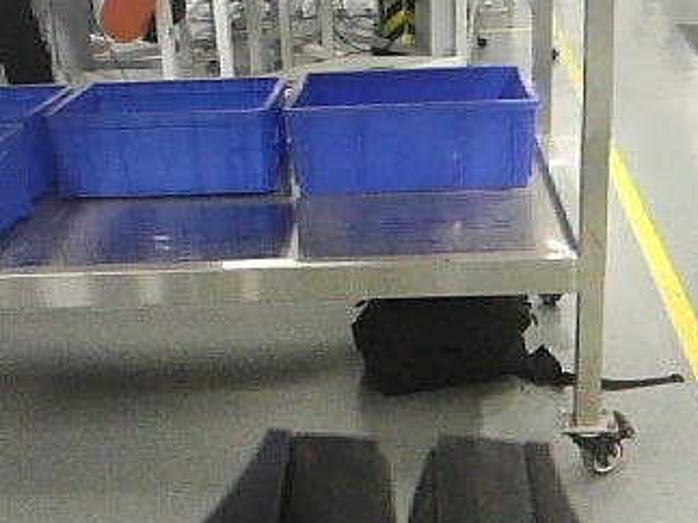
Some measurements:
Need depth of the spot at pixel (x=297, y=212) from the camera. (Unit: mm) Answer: 1855 millimeters
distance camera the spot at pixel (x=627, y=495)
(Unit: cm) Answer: 166.9 centimeters
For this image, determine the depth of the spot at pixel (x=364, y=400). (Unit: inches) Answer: 77.3 inches
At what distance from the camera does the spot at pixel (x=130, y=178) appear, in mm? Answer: 1957 millimeters
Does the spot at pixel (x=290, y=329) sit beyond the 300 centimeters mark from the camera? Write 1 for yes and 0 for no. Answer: 0
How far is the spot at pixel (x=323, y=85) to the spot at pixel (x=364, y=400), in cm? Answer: 63.8 centimeters
